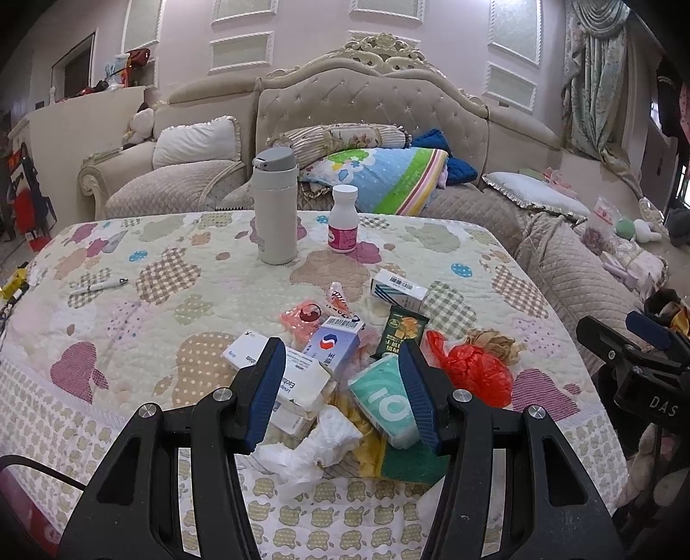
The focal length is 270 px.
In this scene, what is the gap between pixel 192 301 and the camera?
12.80 inches

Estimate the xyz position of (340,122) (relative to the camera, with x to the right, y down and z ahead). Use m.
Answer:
(-0.003, -0.882, 1.285)

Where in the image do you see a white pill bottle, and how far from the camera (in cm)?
[343, 225], 41.4 cm

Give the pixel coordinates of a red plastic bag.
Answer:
(473, 369)

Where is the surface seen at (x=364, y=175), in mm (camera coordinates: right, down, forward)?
(86, -407, 956)

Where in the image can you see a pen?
[98, 286]

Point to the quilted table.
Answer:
(172,275)

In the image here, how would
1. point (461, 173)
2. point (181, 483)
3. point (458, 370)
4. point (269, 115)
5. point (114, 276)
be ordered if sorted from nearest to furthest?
point (181, 483), point (458, 370), point (114, 276), point (461, 173), point (269, 115)

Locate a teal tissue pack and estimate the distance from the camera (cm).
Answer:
(385,399), 19.3 cm

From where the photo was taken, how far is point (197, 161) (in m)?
1.358

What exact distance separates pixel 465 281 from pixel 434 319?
4.80 inches

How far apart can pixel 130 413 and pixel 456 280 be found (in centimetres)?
48.4

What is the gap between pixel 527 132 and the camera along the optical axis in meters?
1.334

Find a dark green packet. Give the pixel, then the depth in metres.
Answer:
[398, 332], 0.298 metres

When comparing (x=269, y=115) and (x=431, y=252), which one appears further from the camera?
(x=269, y=115)

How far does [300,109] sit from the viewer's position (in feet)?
4.184

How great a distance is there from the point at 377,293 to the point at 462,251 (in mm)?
238

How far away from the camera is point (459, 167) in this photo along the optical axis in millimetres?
1191

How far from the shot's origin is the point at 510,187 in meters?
1.267

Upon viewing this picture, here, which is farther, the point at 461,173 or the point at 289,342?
the point at 461,173

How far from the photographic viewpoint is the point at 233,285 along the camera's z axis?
0.358 m

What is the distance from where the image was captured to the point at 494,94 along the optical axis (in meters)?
1.310

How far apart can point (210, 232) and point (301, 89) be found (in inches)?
49.95
